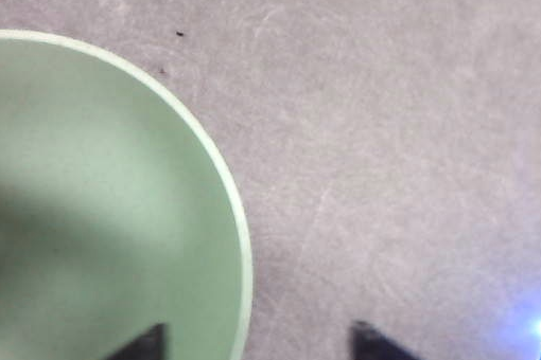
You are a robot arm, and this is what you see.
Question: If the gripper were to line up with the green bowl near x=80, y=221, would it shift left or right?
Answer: I'd say left.

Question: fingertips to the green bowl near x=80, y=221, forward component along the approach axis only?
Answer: Still 12.0 centimeters.

